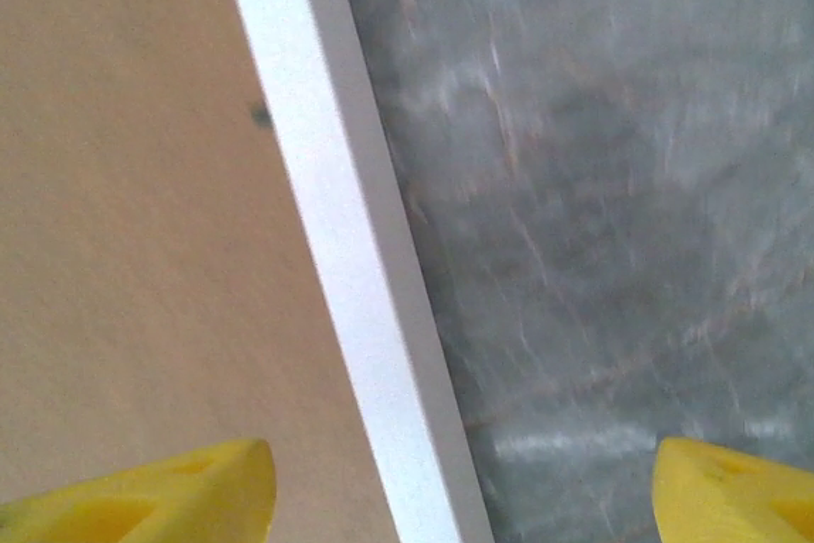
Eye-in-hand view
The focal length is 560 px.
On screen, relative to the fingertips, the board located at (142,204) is higher.
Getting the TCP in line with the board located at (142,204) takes 100mm to the left and 11mm up.
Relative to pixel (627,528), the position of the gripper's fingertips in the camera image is higher.
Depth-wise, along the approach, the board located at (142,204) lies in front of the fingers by 94mm.
